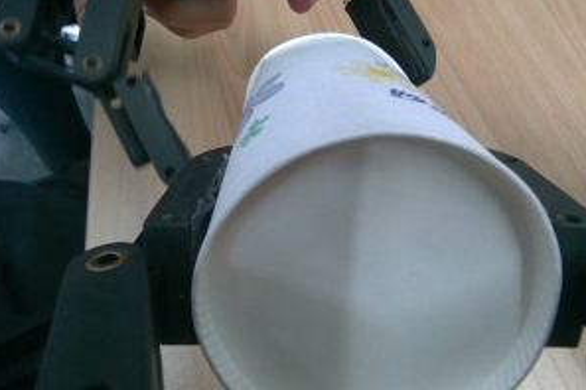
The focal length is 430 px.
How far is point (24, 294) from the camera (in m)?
0.26
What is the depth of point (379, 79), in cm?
8.6
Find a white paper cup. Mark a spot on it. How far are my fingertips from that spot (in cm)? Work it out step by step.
Where the fingertips would meet: at (346, 178), depth: about 11.2 cm
White paper cup: at (379, 266), depth: about 6.7 cm
Forward = object depth - fingertip depth = 6.7 - 11.2 = -4.5 cm
Right of the fingertips: about 0.2 cm
Down from the fingertips: about 1.1 cm
Total distance = sqrt(forward^2 + right^2 + down^2) = sqrt((-4.5)^2 + 0.2^2 + 1.1^2) = 4.6 cm
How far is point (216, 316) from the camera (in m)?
0.07
